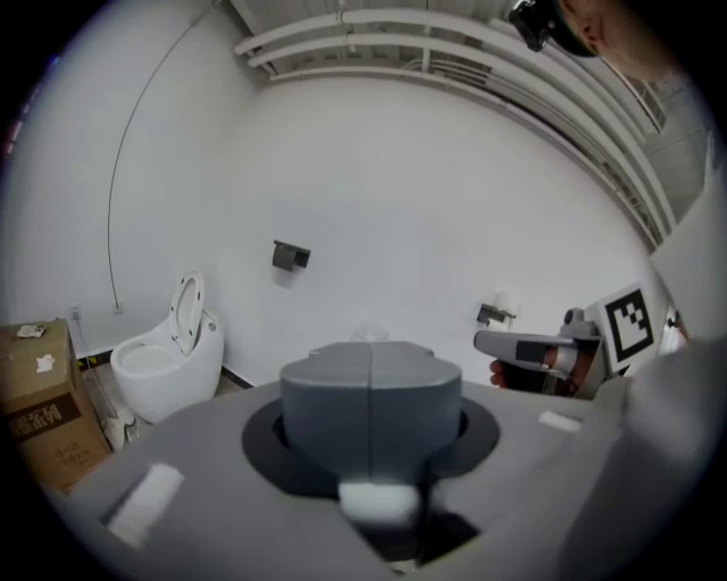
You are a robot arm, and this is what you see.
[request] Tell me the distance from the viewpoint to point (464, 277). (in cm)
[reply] 81.4 centimeters
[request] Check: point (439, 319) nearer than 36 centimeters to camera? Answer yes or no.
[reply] No
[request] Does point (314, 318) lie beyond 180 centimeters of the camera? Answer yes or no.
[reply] No
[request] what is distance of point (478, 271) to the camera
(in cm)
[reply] 80.3 centimeters
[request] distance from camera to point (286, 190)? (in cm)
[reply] 88.6 centimeters
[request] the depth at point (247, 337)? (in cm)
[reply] 97.9 centimeters
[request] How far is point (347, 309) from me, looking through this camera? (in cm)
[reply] 89.4 centimeters
